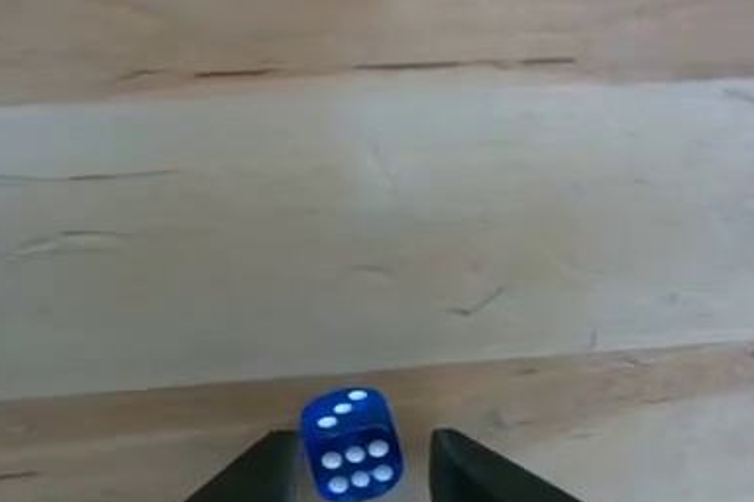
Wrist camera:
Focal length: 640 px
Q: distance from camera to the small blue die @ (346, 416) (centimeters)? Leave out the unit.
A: 10.0
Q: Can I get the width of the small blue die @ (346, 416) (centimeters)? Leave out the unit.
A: 1.4
